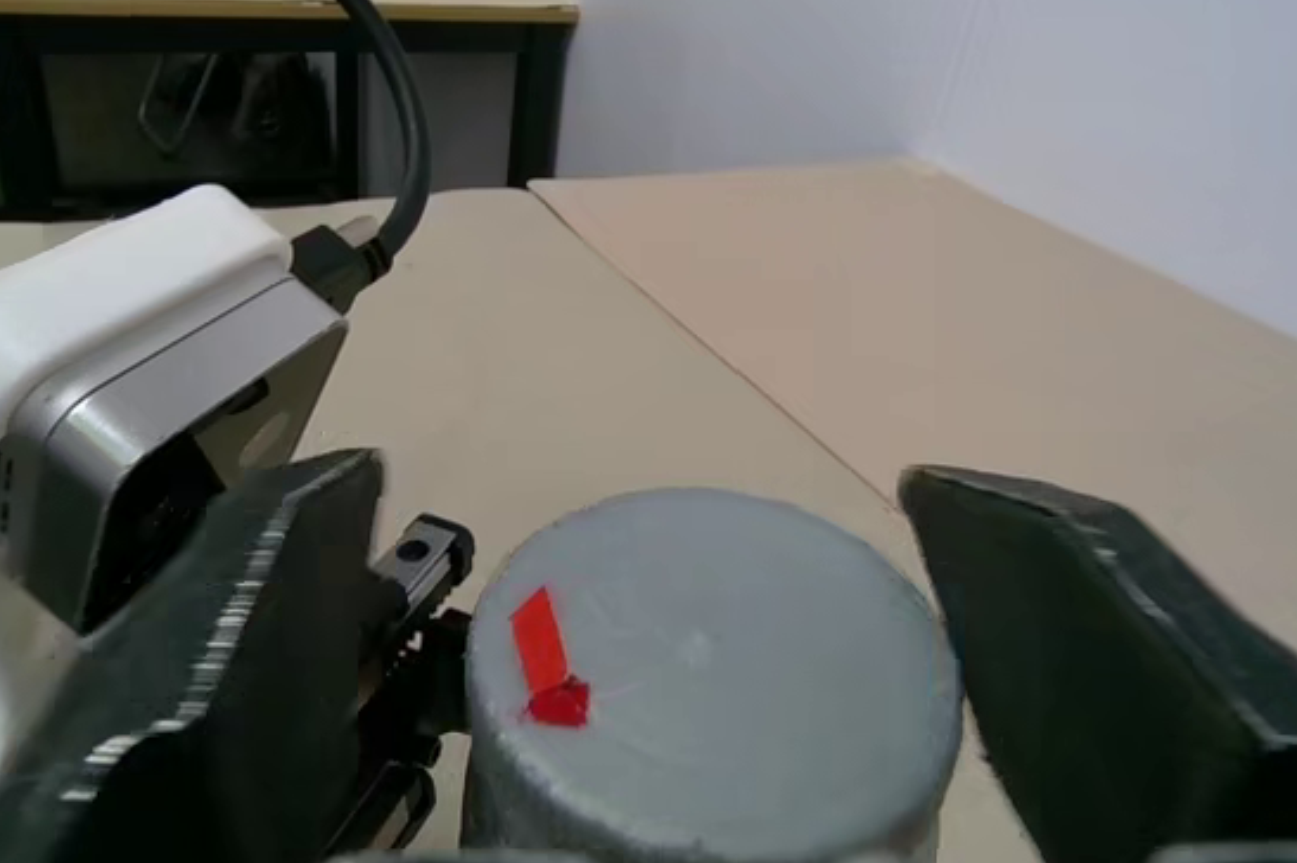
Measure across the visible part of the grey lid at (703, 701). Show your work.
Actual size ≈ 4.2 cm
Edges: (468, 656), (960, 750)
Size in pixels = √((960 − 468)² + (750 − 656)²) = 501 px
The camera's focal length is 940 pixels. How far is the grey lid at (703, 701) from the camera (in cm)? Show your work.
Distance from the camera = focal length × actual size ÷ size in pixels = 940 × 4.2 ÷ 501 = 7.9 cm
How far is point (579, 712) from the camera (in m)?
0.078
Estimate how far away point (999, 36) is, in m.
0.772
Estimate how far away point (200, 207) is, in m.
0.122
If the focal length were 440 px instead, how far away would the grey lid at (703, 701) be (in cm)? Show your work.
Distance from the camera = focal length × actual size ÷ size in pixels = 440 × 4.2 ÷ 501 = 3.7 cm
